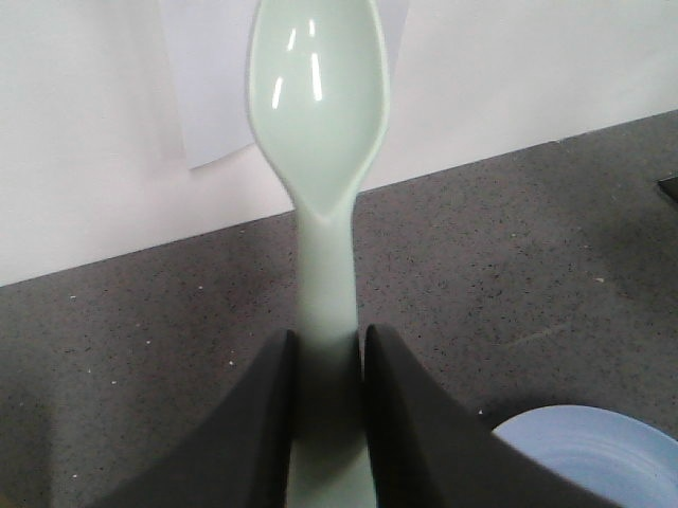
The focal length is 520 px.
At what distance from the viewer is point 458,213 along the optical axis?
0.555 m

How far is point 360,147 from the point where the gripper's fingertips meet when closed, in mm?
53

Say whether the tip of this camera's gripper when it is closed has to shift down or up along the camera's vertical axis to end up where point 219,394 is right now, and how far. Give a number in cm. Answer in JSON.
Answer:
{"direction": "down", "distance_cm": 10.6}

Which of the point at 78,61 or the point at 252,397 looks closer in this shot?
the point at 252,397

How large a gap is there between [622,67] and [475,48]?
0.698ft

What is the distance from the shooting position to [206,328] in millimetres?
460

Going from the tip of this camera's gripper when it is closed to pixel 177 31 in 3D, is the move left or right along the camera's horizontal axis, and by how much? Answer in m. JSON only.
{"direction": "left", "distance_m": 0.099}

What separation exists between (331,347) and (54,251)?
0.440 metres

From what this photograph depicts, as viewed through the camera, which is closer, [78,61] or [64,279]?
[78,61]

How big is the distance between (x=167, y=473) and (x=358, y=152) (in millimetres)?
89

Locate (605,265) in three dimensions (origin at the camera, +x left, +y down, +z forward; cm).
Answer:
(-27.1, 3.5, 51.5)

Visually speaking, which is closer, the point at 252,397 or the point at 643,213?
the point at 252,397

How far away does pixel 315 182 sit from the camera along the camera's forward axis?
4.81 inches

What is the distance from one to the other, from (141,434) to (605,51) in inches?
22.64

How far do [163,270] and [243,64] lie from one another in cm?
21.9

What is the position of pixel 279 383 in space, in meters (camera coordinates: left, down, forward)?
(0.008, 0.026, 0.089)

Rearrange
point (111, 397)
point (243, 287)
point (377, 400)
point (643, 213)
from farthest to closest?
1. point (643, 213)
2. point (243, 287)
3. point (111, 397)
4. point (377, 400)

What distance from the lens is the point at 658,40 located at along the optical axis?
0.571 m

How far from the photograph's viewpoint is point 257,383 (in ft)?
0.295

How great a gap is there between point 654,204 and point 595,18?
0.210m

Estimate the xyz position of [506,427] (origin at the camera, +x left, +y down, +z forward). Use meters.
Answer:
(-0.130, 0.144, 0.382)

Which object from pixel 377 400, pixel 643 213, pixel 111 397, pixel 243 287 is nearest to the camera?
pixel 377 400

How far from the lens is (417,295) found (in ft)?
1.601

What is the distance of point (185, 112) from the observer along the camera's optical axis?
39.0 centimetres

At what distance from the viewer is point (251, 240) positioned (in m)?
0.526

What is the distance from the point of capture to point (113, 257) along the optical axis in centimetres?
50.7

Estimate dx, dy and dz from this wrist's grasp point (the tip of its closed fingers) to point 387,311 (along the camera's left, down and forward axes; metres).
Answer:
(-0.053, 0.045, 0.356)
